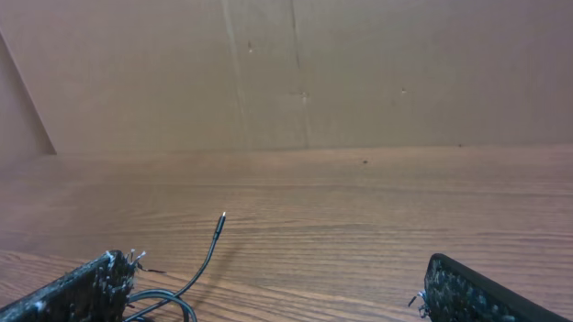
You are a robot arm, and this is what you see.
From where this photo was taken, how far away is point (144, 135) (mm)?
Point (144, 135) is at a depth of 786 mm.

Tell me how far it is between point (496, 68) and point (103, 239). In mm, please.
The estimated distance from point (103, 239) to point (496, 68) is 698 mm.

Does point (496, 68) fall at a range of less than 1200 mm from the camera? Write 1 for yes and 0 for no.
1

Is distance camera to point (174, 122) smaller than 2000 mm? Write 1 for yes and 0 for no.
1

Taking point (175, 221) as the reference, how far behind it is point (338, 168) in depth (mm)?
In this image, point (338, 168) is behind point (175, 221) by roughly 84 mm.

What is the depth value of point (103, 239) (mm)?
From where the picture was taken, point (103, 239) is about 458 mm away.

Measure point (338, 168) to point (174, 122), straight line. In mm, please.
The segment joining point (338, 168) and point (174, 122) has a length of 431 mm.

